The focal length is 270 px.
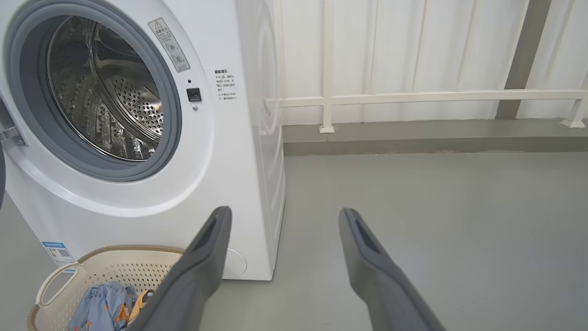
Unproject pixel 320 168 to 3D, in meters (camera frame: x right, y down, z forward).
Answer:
(0.107, 0.015, 1.178)

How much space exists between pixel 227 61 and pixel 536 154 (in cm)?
138.0

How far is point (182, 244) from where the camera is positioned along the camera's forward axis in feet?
1.92

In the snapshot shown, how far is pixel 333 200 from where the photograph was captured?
3.156 ft

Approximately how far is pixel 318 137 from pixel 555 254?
0.88 meters

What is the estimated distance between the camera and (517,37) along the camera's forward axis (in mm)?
1179

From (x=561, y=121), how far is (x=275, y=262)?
1517 mm

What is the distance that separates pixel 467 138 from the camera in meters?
1.23

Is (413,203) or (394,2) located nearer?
(413,203)

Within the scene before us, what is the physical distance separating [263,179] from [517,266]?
2.119 feet

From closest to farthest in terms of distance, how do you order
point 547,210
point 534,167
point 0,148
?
point 0,148, point 547,210, point 534,167

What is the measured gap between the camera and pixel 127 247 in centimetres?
58.8

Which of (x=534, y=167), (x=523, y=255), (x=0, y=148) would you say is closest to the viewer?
(x=0, y=148)

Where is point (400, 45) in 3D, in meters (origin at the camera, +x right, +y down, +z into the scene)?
(0.455, -0.518, 1.216)

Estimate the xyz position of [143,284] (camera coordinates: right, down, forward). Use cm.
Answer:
(-35.7, 28.2, 62.0)

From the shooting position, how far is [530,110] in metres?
1.35

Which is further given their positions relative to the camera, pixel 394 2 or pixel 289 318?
pixel 394 2

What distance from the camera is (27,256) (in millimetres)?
746

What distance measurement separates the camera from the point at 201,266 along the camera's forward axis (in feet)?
0.22

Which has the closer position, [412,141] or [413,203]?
[413,203]

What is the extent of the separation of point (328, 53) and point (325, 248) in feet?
2.69

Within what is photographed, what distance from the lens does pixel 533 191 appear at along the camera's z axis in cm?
95.1

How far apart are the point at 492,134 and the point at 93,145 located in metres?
1.47
